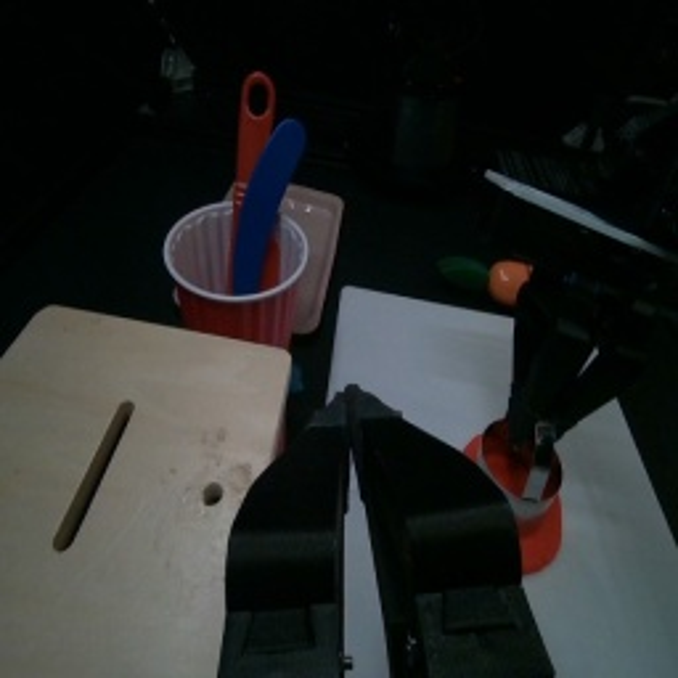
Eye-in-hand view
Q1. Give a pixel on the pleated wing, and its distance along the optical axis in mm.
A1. Not in frame

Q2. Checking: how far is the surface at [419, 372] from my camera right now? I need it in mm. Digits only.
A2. 368

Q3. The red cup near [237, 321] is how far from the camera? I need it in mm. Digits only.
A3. 255

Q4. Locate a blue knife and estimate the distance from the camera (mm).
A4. [268, 202], 296 mm

